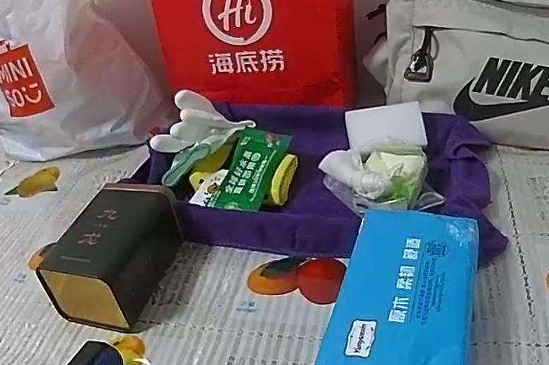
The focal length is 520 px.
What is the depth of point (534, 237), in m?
0.45
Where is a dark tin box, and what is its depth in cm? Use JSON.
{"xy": [107, 256], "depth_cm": 36.9}
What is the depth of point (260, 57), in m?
0.59
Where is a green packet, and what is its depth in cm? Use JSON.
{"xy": [245, 173], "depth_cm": 50.8}
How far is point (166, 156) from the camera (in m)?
0.54
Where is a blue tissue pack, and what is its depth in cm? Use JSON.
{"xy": [403, 311], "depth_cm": 31.2}
